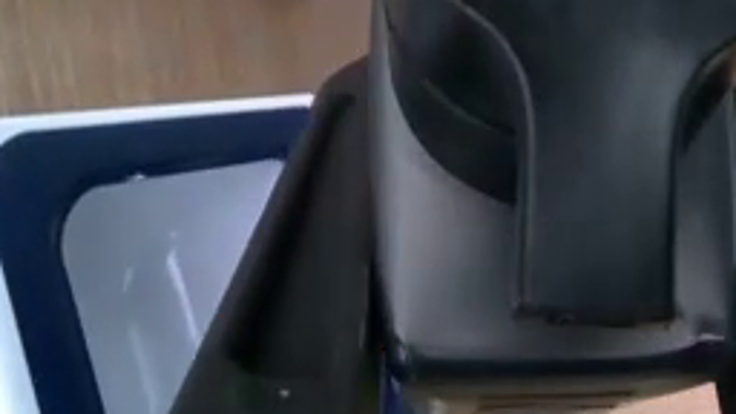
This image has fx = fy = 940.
Can you tell me which is farther away, the surface at column 386, row 334 or the surface at column 127, row 153?
A) the surface at column 127, row 153 B) the surface at column 386, row 334

A

How far would I have to move to get from the surface at column 447, row 352 to the surface at column 470, row 99 in a straight line?
A) 4.4 inches B) 1.0 inches C) 2.1 inches

B

Any idea how far the surface at column 363, row 162 is from the surface at column 64, row 87?
A) 0.7 inches B) 1.4 inches C) 6.6 inches D) 3.0 inches

C

Work out whether the surface at column 64, row 87 or the surface at column 363, row 162 is the more distant one.
A) the surface at column 363, row 162 B) the surface at column 64, row 87

B

What is the true 3D distance from the surface at column 386, row 334 to the surface at column 127, row 153?
A) 7.6 inches B) 4.1 inches

B

